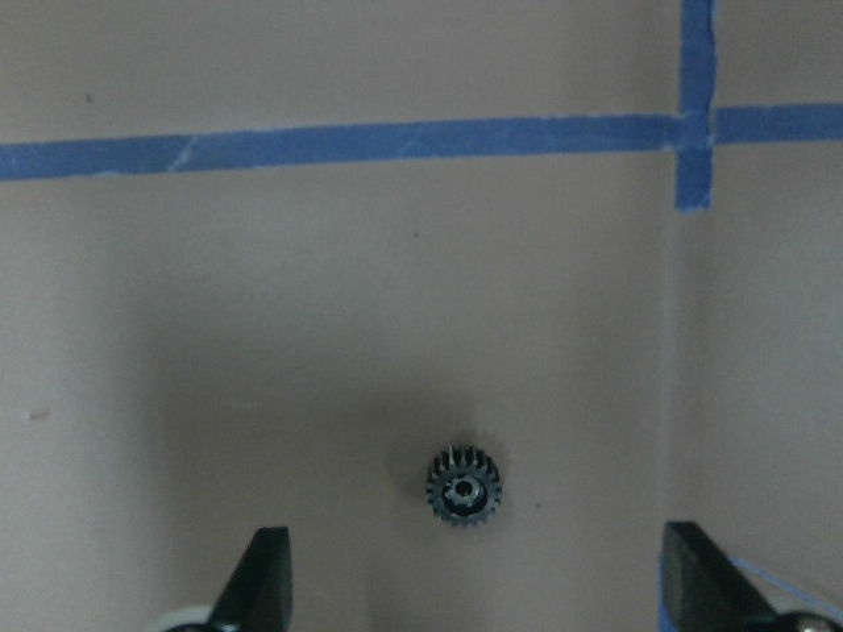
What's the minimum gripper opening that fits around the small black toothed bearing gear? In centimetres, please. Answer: 2.2
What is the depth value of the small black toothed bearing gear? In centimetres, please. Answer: 17.8
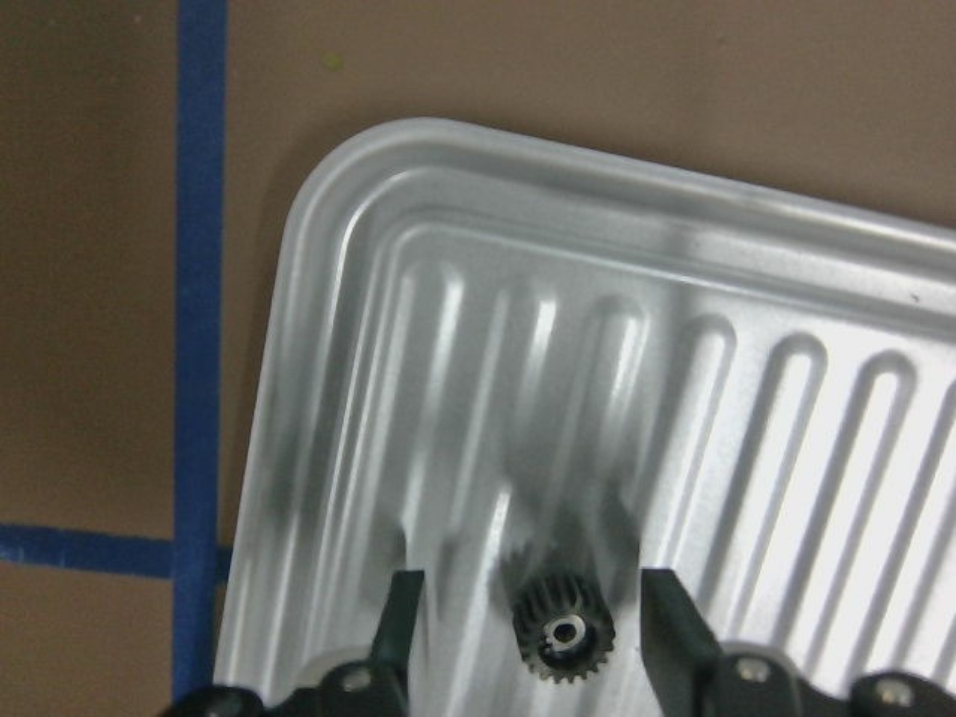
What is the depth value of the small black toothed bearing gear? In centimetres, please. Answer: 15.0
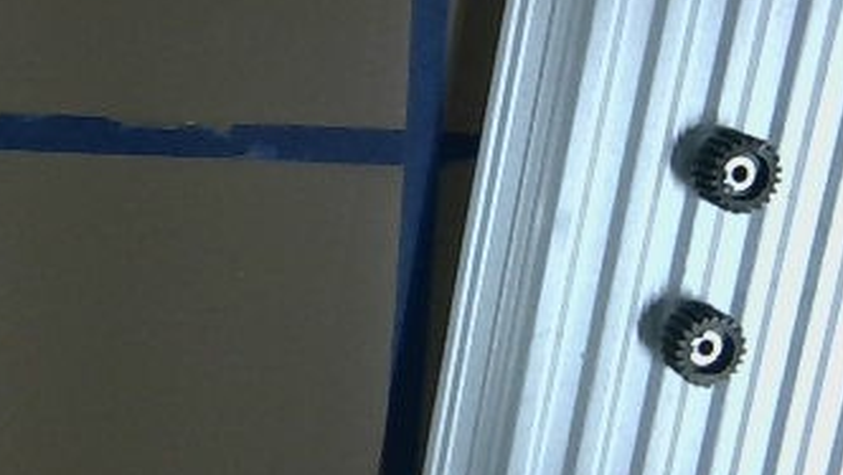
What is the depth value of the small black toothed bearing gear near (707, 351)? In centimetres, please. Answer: 33.0
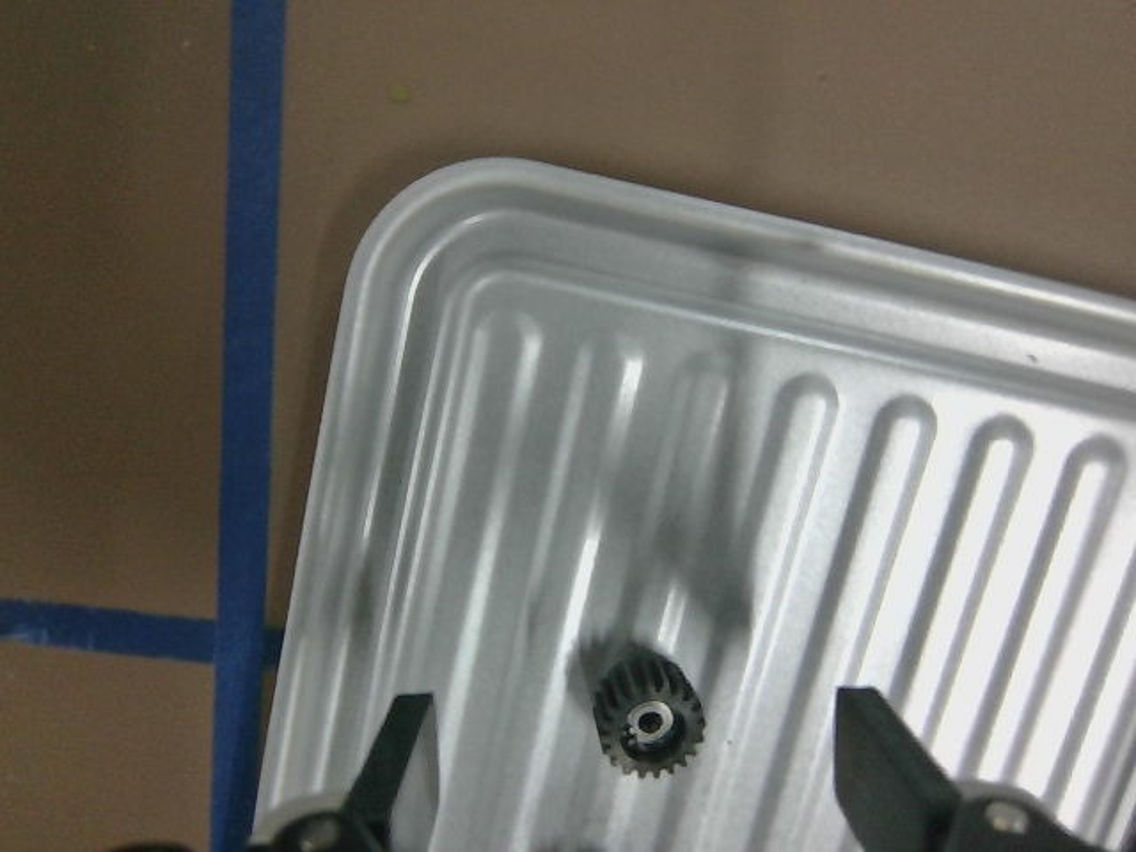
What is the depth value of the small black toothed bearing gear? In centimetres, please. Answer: 16.6
